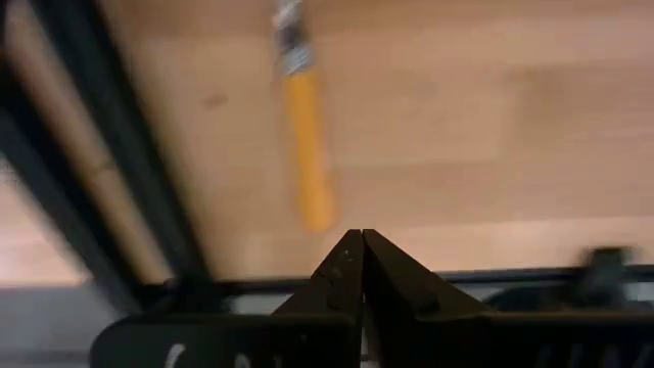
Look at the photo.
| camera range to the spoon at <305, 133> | 6.8in |
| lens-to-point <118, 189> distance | 7.4in |
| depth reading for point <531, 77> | 6.2in |
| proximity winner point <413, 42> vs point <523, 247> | point <413, 42> |
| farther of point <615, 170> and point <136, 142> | point <615, 170> |
